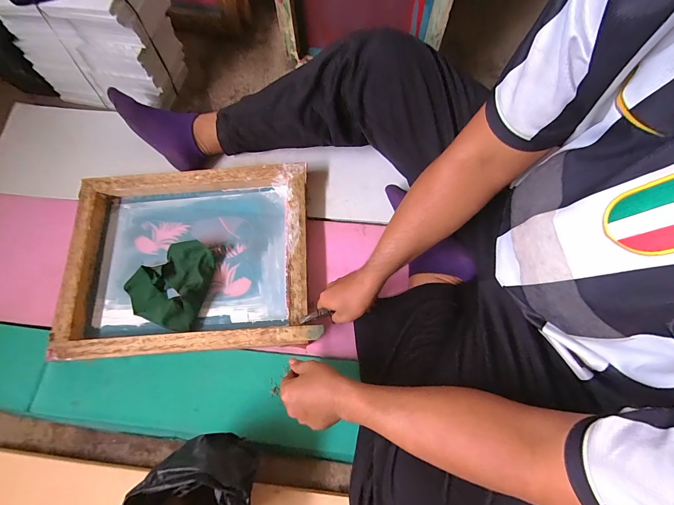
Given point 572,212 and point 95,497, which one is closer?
point 572,212

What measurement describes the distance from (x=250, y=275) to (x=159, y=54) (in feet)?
1.762

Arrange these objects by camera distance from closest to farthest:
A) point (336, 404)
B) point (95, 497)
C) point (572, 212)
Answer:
point (572, 212) < point (336, 404) < point (95, 497)

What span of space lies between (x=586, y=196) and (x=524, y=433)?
0.239 metres

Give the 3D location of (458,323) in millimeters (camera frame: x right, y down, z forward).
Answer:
(195, 113, 506)

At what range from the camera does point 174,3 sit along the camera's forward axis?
2.366ft

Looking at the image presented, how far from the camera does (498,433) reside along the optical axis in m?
0.332

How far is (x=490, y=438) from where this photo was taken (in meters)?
0.333

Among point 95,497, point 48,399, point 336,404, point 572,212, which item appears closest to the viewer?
point 572,212

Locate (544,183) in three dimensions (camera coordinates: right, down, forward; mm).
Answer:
(214, -71, 328)

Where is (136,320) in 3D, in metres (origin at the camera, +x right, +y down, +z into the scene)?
(-0.390, 0.132, 0.617)

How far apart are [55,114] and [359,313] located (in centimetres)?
80.7

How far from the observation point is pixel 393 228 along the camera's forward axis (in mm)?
465

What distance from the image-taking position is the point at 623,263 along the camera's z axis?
0.254 meters

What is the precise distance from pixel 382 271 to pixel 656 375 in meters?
0.304

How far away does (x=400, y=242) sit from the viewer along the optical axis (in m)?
0.458

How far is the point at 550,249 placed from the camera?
1.010 ft

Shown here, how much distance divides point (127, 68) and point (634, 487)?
97.1 centimetres

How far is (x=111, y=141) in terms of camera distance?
733mm

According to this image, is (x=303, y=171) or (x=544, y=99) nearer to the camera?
(x=544, y=99)

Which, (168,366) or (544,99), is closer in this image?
(544,99)

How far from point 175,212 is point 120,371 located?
0.322 meters

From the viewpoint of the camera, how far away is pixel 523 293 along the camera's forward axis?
14.82 inches
